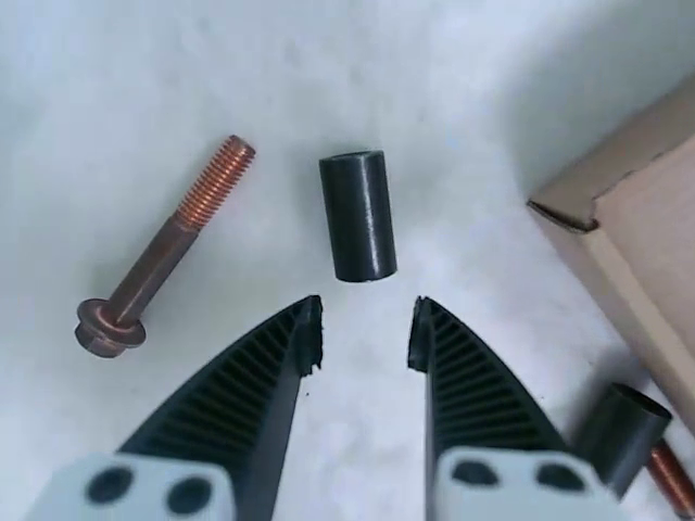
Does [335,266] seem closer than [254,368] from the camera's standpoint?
No

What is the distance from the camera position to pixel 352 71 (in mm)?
146

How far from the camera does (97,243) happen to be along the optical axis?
0.161 metres

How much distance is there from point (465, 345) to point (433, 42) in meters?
0.089

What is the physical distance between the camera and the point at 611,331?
15.9cm

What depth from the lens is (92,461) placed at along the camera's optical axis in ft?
0.253

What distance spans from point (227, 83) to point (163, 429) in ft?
0.337

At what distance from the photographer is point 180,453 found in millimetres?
84

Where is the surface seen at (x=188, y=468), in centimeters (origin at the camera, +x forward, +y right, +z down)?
(7.7, -2.7, 3.3)

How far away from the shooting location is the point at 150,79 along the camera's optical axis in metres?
0.148

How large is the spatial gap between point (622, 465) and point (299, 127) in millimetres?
143

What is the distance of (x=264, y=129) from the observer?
0.150 meters

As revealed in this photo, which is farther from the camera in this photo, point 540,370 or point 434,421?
point 540,370

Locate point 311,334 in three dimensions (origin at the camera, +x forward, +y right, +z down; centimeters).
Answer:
(12.5, -1.2, 1.9)

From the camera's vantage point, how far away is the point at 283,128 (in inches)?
5.90

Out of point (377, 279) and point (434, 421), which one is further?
point (377, 279)
